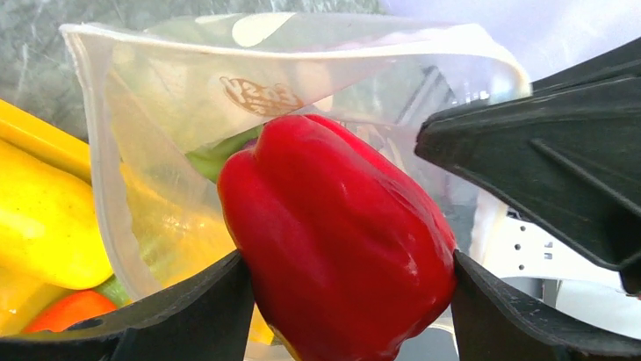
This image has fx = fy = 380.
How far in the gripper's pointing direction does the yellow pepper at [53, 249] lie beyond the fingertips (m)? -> Approximately 0.035 m.
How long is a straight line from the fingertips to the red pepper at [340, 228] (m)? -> approx 0.041 m
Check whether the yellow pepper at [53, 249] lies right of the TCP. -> no
